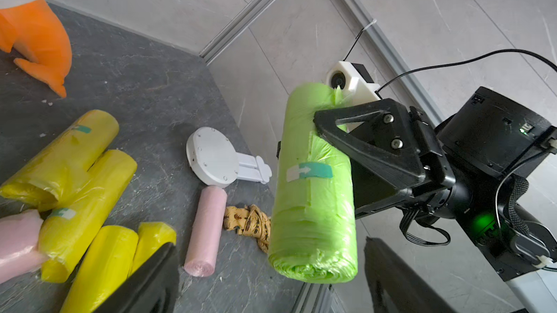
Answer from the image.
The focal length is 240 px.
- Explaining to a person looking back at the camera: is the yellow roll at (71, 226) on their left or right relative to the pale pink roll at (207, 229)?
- Right.
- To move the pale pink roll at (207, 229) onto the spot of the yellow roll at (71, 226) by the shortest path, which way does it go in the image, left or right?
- Left.
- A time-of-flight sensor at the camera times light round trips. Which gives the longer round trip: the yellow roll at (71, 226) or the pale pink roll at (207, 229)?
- The pale pink roll.
